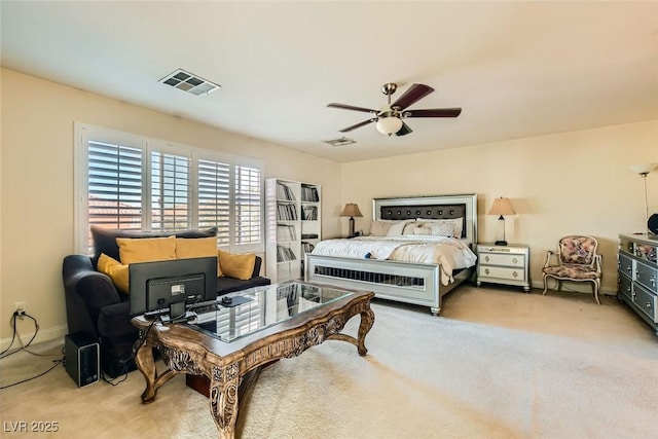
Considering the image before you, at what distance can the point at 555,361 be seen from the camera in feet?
7.86

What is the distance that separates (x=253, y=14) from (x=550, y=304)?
15.1ft

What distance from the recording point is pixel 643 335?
2.89 metres

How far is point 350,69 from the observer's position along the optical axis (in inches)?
103

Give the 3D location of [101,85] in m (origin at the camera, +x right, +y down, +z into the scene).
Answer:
(-2.23, -1.31, 2.95)

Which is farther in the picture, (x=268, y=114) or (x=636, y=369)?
(x=268, y=114)

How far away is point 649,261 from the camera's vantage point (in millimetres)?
2996

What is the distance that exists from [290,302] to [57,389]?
5.28ft

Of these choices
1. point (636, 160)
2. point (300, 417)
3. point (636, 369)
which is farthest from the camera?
point (636, 160)

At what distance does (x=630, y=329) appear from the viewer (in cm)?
305

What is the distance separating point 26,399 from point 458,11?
11.9 ft

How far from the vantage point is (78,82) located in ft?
9.45

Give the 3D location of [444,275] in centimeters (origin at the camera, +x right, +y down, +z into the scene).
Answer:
(138, 66, 361)

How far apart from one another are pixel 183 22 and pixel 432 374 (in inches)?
118

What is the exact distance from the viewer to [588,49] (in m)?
2.32

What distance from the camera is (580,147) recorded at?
450 centimetres

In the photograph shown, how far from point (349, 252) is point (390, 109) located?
2081 millimetres

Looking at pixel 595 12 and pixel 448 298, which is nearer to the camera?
pixel 595 12

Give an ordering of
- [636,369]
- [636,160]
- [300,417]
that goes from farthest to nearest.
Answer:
1. [636,160]
2. [636,369]
3. [300,417]

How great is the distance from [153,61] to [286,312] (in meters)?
2.29

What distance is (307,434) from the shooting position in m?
1.58

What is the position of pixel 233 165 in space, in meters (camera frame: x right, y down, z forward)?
(-1.44, -0.82, 4.55)
